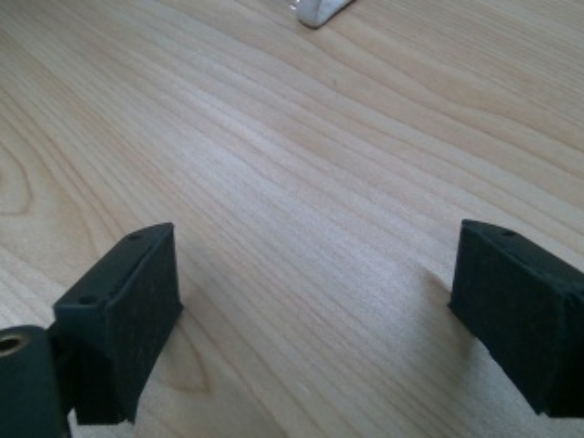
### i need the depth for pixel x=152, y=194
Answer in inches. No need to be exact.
~5 in.

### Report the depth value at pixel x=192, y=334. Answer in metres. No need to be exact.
~0.10 m.

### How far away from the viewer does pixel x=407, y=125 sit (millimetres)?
~139 mm.

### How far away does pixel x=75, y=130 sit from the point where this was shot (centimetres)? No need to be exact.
~14 cm.

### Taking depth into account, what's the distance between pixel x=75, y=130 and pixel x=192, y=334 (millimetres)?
~85 mm.

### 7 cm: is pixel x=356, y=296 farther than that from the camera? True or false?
True.

